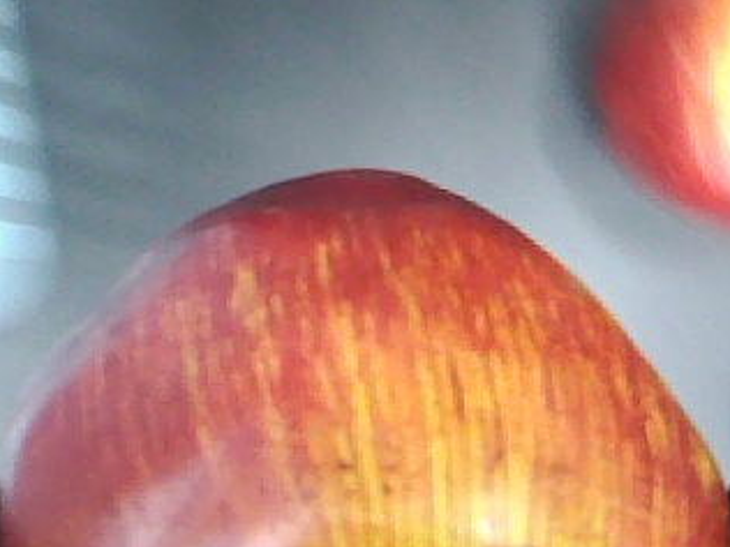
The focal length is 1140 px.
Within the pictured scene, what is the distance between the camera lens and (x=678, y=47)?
268mm

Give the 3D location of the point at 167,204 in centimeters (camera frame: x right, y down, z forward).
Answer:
(-5.6, -1.9, 32.4)

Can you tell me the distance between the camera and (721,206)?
0.28 meters

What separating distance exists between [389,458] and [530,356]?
18mm

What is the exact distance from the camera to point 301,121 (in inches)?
12.75

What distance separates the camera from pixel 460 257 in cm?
11.1

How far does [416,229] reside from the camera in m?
0.11

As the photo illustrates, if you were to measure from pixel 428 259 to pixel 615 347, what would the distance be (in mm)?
20

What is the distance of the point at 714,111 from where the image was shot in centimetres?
26.4

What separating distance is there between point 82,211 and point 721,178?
171 mm

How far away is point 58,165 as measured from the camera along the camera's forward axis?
31.8cm

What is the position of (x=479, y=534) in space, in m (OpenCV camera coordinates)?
(0.009, 0.021, 0.092)

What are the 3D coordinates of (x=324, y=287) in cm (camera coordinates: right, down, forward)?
(-0.4, 0.1, 10.5)

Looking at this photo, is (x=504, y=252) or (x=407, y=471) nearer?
(x=407, y=471)

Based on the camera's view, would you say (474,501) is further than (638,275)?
No

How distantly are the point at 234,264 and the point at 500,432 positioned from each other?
0.03 metres

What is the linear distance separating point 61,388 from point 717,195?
0.20 metres

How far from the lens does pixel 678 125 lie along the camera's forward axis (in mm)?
273

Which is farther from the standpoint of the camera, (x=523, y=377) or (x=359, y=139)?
(x=359, y=139)

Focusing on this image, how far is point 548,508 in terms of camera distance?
95 mm

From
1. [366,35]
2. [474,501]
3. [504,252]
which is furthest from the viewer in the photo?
[366,35]

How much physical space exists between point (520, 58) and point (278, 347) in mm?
237

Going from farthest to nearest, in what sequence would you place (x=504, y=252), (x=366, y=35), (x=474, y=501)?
(x=366, y=35)
(x=504, y=252)
(x=474, y=501)
